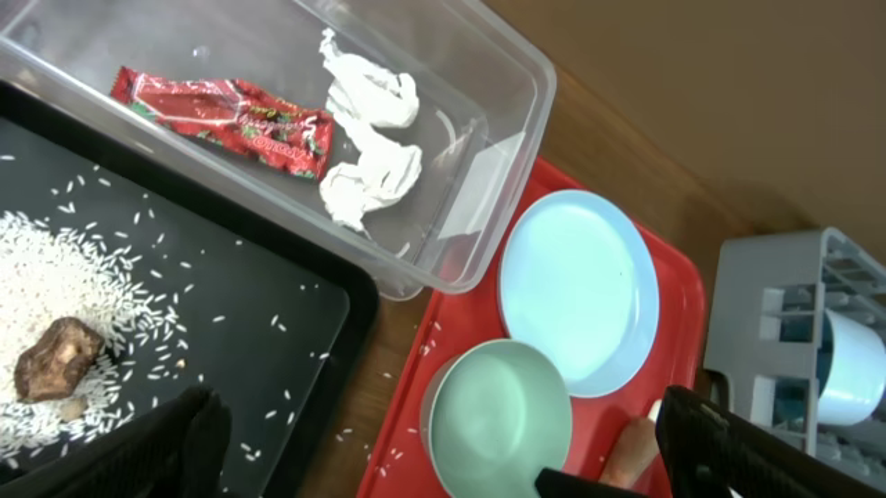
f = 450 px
### Question for the scene: gripper goes 50cm ahead in its facing direction — is the pale blue plate seen at column 576, row 277 still beyond it? Reply YES or NO.
NO

### does the gripper need to shift left to line up with the pale blue plate seen at column 576, row 277
Reply YES or NO.
NO

